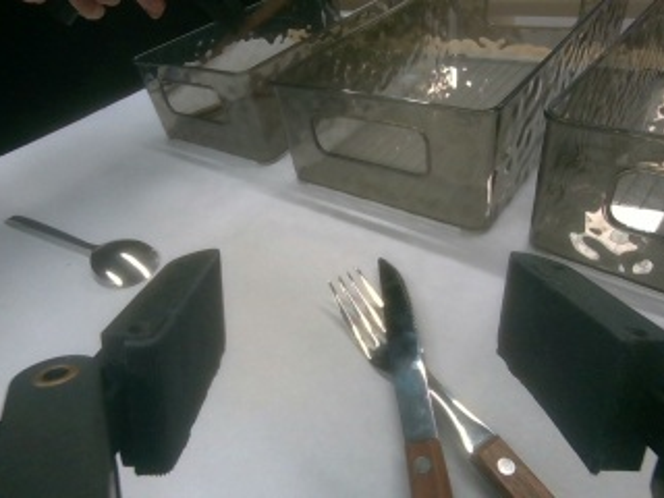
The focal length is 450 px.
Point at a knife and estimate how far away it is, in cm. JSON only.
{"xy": [426, 463], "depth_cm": 16.0}
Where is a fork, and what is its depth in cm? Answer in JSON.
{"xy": [484, 449], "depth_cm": 15.9}
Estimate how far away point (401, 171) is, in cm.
26.9
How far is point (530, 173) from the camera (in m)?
0.287
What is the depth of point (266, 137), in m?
0.355
